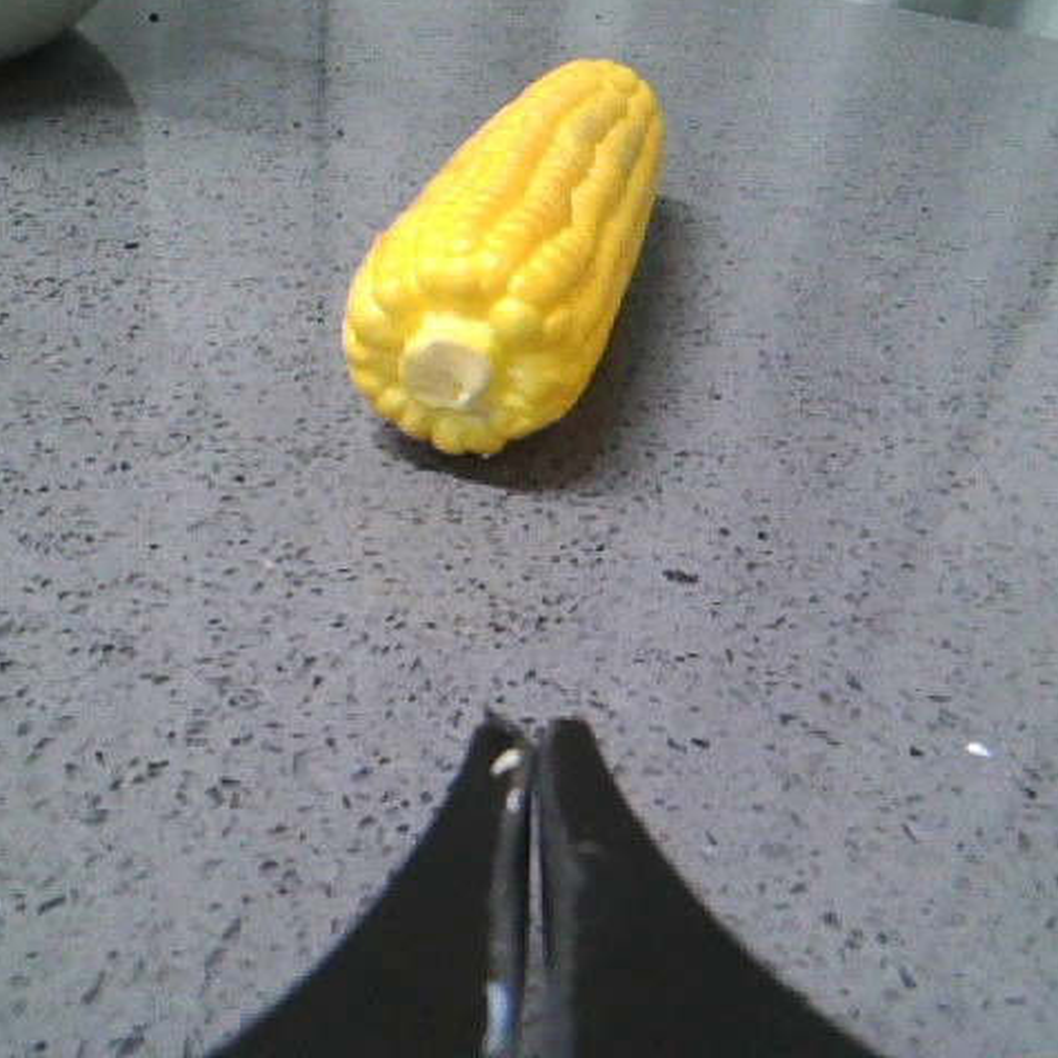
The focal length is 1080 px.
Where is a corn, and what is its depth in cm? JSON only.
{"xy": [514, 245], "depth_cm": 19.4}
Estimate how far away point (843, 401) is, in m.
0.258
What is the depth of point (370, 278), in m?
0.200
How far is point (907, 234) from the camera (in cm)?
34.1
